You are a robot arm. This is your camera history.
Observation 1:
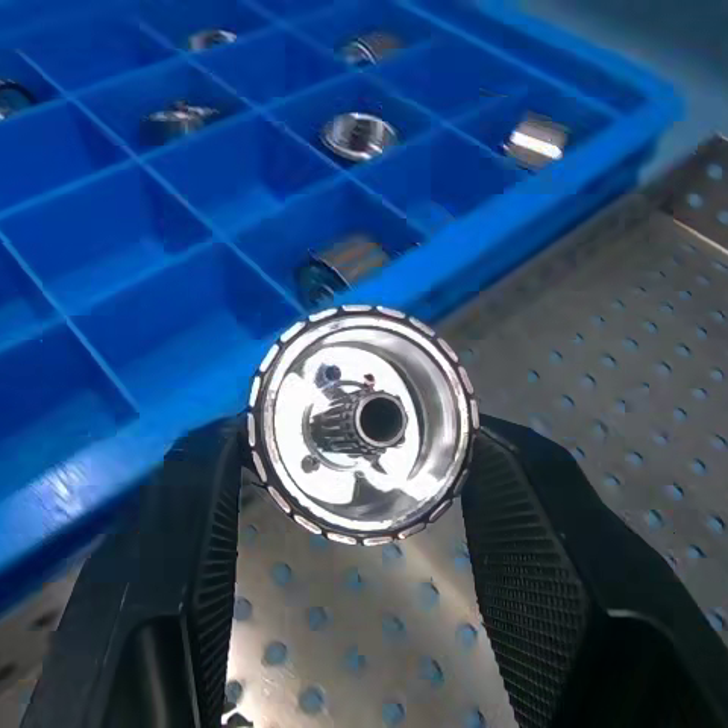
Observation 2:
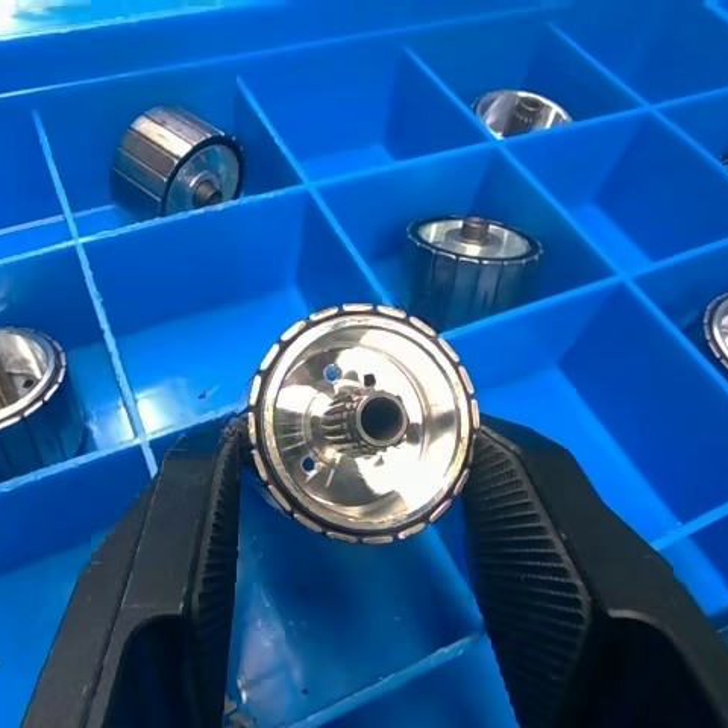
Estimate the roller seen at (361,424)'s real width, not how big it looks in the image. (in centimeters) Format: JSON {"value_cm": 3.4}
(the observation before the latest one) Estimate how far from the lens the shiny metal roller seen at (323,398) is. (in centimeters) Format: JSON {"value_cm": 9.8}
